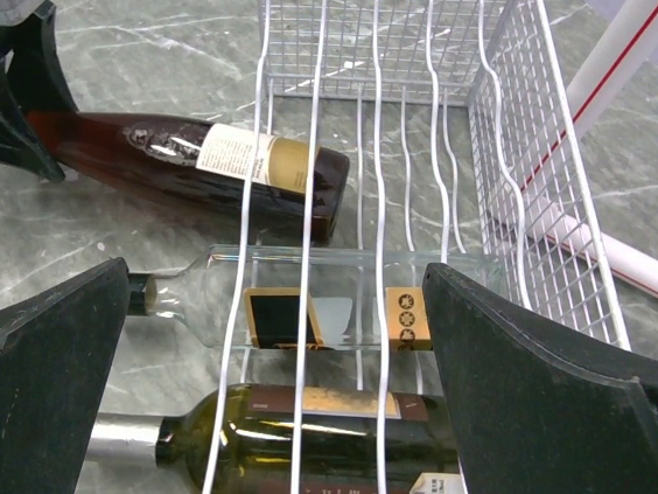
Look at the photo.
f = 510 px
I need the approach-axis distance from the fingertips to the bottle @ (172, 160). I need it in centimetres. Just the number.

17.9

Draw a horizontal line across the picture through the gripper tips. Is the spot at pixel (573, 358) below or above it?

below

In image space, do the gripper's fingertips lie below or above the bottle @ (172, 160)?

below

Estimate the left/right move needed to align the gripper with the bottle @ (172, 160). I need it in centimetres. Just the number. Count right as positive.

-8.1

